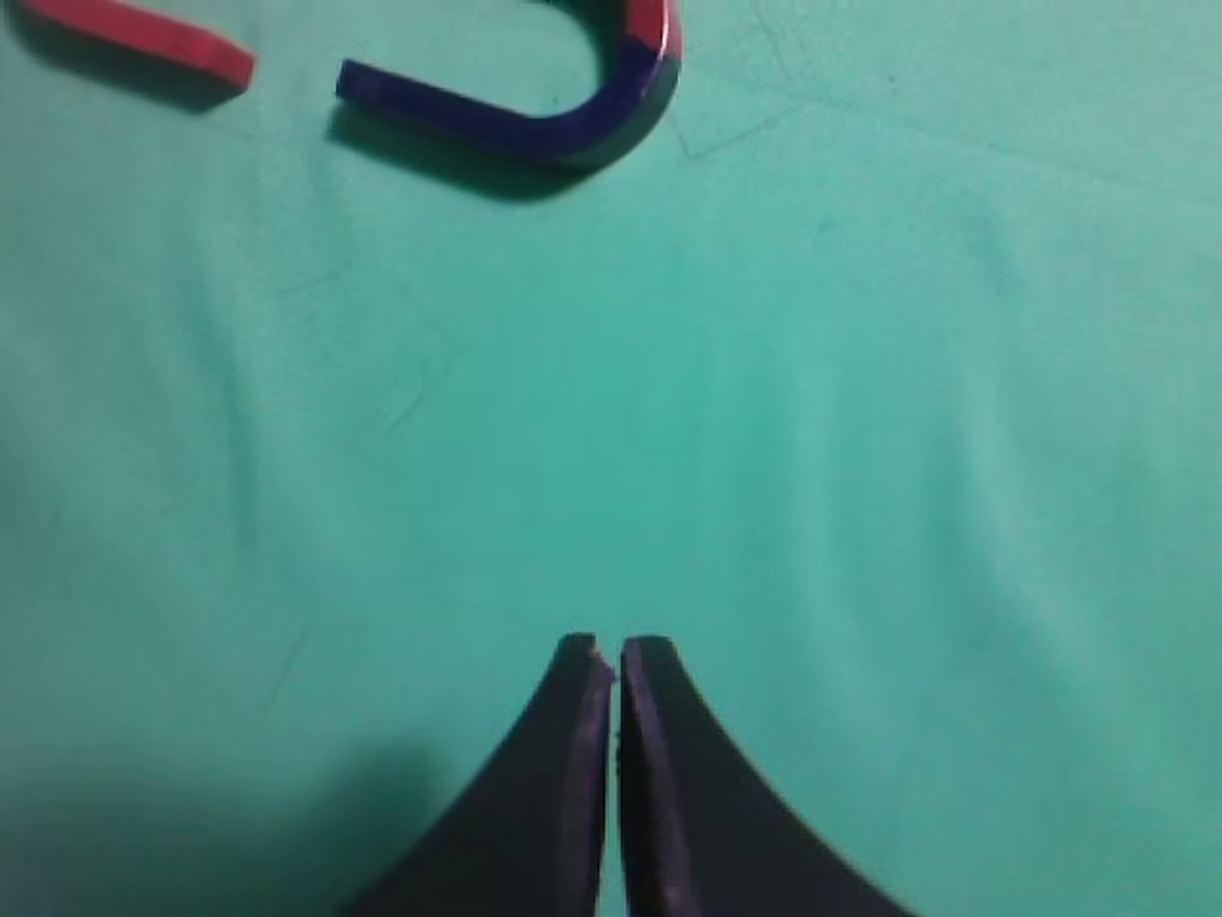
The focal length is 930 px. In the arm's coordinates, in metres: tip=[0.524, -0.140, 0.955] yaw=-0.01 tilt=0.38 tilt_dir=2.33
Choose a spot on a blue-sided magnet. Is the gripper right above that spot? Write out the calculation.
Blue-sided magnet: at (543, 136)
Going straight down, the gripper lands at: (735, 433)
Offset right in the picture: about -0.053 m
Offset up in the picture: about 0.080 m
Picture right, in the arm's axes = (cos(yaw), sin(yaw)) = (cos(-0.01), sin(-0.01)) = (1.000, -0.010)
Picture up, in the arm's axes = (-sin(yaw), cos(yaw)) = (0.010, 1.000)
Move = offset right * picture right + offset up * picture up = -0.053 * (1.000, -0.010) + 0.080 * (0.010, 1.000) = (-0.052, 0.081) m
Target = tip + move = (0.524, -0.140) + (-0.052, 0.081) = (0.472, -0.059) m
Length of the move = sqrt((-0.052)^2 + 0.081^2) = 0.096 m
Lined up (within 0.02 m)? 0.096 >= 0.02, so no
